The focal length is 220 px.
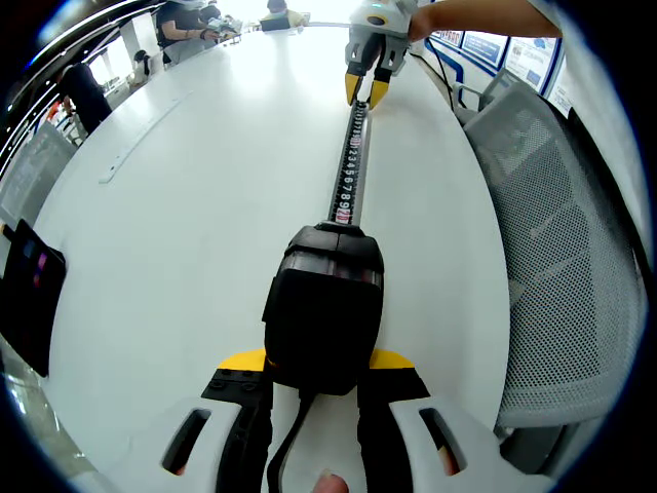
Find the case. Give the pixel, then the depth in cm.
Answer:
[325, 309], 7.0 cm

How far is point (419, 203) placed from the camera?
0.672ft

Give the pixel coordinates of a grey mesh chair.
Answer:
[554, 258]

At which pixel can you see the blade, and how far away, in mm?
(349, 175), 196 mm

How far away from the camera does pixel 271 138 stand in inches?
9.66

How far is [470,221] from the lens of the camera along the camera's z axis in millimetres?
198

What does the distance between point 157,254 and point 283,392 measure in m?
0.176

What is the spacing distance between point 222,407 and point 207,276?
13.3cm

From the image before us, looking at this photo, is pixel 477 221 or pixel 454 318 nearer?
pixel 454 318

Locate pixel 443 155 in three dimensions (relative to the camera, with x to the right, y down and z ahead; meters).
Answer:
(0.163, -0.127, 0.241)

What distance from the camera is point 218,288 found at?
6.51 inches

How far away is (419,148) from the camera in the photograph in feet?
0.798

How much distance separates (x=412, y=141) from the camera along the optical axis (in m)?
0.249

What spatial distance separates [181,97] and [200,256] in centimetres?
49.0

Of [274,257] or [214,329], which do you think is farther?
[274,257]

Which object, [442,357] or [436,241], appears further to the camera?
[436,241]

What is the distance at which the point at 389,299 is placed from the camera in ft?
0.544

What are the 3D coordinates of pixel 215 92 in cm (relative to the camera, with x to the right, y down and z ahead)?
(-23.4, -34.0, 33.7)

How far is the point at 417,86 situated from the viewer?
0.350 metres

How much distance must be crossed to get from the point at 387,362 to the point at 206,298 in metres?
0.145
